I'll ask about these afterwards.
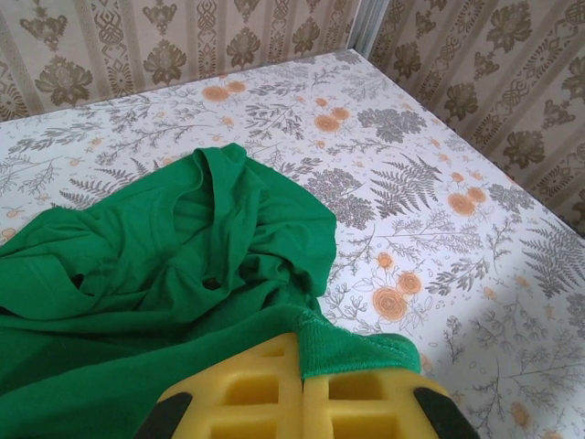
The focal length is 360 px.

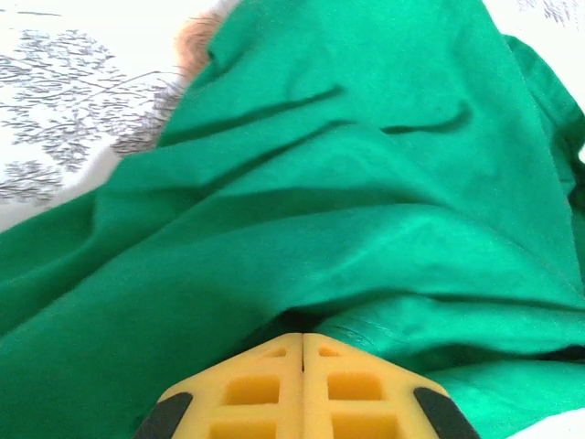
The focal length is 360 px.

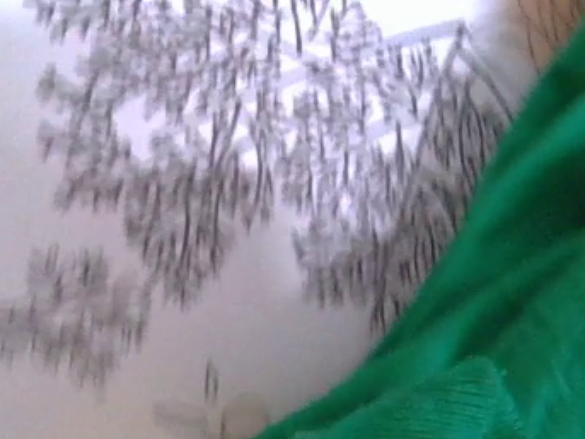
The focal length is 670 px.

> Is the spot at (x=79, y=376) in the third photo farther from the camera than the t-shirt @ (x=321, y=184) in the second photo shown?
No.
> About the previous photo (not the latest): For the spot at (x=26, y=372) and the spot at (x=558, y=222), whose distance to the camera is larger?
The spot at (x=558, y=222).
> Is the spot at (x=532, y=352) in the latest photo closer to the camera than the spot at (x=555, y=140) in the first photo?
Yes.
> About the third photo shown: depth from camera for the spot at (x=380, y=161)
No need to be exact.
10 cm.
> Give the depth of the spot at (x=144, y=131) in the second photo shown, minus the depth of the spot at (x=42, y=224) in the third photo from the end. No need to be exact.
-19 cm.
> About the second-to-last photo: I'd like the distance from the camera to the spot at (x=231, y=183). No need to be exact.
13 cm.
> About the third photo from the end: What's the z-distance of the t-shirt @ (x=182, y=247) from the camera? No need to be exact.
36 cm.
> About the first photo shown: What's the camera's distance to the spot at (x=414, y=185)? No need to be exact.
52 cm.
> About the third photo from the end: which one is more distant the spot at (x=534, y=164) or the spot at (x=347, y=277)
The spot at (x=534, y=164).
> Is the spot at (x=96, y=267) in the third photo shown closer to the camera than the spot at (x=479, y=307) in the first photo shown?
Yes.
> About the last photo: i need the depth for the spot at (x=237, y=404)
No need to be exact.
9 cm.
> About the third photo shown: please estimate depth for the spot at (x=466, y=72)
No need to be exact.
10 cm.
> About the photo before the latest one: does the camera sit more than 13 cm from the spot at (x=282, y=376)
No.
